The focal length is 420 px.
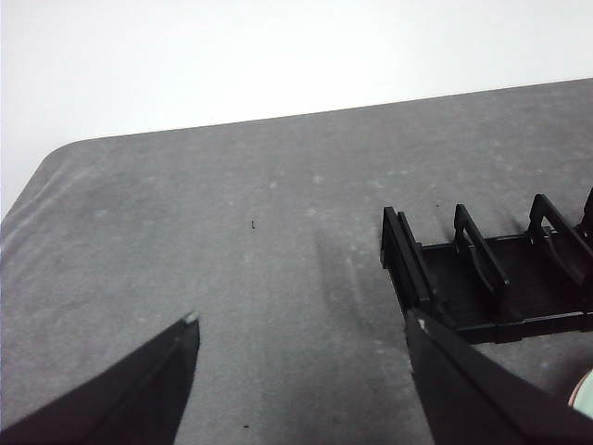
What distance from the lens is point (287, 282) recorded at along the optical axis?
45.8cm

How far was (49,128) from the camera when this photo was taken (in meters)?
0.726

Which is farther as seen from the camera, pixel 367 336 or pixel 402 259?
pixel 367 336

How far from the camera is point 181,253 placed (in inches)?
19.93

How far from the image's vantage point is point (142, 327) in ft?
1.411

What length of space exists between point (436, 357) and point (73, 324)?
0.443 metres

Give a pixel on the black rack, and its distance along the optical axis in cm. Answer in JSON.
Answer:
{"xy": [491, 288], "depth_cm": 38.5}

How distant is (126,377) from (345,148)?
0.589 metres

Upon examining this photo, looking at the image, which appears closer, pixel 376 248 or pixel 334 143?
pixel 376 248

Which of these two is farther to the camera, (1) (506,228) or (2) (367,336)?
(1) (506,228)

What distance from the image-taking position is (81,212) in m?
0.584

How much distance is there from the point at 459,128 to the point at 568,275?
32.9 cm

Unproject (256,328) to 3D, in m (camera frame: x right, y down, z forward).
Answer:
(-0.047, 0.105, 0.418)

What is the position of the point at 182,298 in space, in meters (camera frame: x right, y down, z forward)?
(-0.130, 0.082, 0.453)

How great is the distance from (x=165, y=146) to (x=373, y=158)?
346 millimetres

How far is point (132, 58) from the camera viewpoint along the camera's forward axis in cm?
66.6

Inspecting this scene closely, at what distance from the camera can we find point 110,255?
0.515 metres

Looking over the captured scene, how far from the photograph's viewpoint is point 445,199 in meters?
0.538
